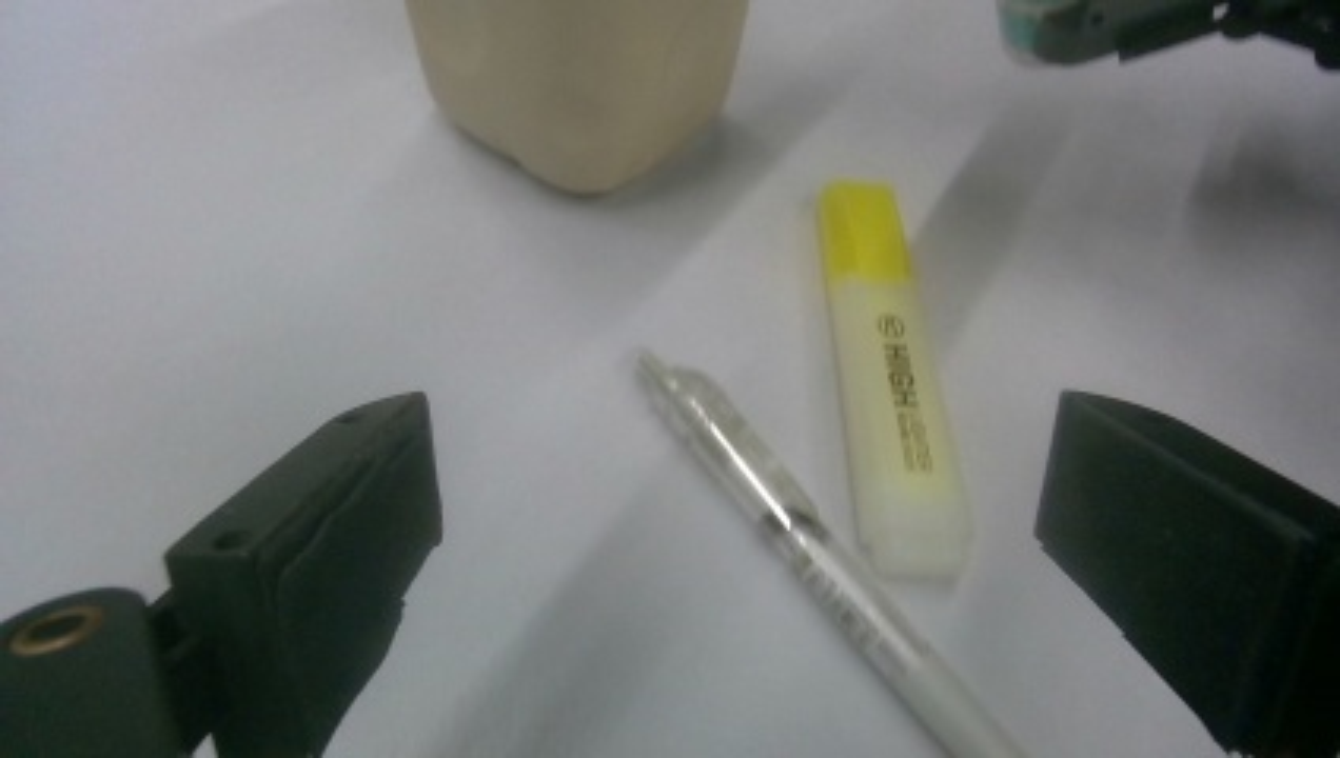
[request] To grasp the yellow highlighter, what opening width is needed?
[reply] Around 2.4 centimetres.
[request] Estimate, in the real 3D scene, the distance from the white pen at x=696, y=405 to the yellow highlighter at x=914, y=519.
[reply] Around 5.7 centimetres.
